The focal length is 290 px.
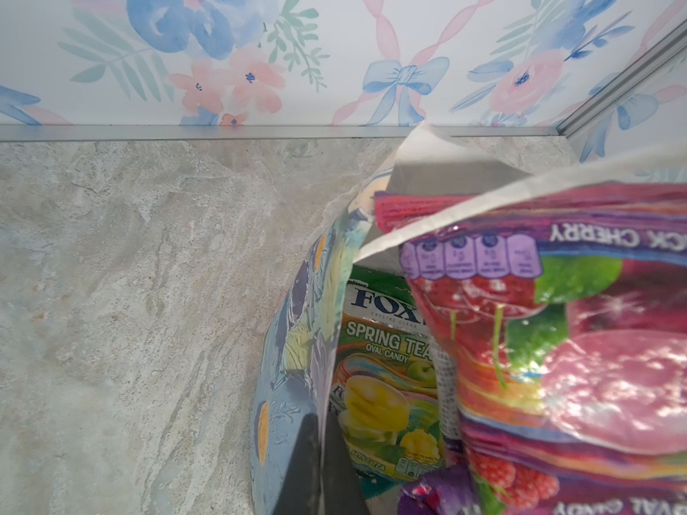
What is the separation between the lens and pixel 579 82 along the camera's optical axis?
0.620m

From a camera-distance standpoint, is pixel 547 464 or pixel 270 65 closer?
pixel 547 464

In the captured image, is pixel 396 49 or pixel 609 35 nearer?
pixel 396 49

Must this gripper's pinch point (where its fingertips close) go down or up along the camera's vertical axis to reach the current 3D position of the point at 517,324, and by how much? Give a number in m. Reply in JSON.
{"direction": "up", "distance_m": 0.035}

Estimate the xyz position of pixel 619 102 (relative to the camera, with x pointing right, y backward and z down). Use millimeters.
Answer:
(581, -658, -306)

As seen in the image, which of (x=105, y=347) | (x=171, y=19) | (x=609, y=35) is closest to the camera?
(x=105, y=347)

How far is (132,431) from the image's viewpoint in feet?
0.834

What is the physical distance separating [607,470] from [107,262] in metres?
0.395

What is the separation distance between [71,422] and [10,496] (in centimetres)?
5.8

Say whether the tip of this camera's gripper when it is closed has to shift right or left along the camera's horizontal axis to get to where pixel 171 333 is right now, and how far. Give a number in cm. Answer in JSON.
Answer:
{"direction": "left", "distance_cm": 17.6}

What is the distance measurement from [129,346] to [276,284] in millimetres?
162

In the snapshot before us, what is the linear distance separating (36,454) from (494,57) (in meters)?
0.732

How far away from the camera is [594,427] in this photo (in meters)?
0.081

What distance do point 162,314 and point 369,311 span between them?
0.223 metres

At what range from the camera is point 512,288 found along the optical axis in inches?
3.27

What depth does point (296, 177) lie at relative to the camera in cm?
41.6

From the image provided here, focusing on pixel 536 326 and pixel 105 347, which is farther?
pixel 105 347

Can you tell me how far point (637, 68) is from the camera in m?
0.615

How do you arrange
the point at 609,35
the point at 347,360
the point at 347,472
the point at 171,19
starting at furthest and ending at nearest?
the point at 609,35
the point at 171,19
the point at 347,360
the point at 347,472

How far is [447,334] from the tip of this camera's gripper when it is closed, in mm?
50

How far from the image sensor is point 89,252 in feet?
0.964

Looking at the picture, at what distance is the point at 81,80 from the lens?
1.029ft

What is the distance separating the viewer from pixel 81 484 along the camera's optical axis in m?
0.230

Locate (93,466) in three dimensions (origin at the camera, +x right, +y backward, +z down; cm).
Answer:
(-22.1, -23.6, 17.3)

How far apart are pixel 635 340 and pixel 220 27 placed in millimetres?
414

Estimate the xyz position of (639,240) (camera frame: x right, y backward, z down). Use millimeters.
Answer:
(75, -78, -4)

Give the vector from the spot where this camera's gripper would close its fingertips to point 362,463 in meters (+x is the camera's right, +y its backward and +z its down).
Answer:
(0.020, -0.118, 0.089)
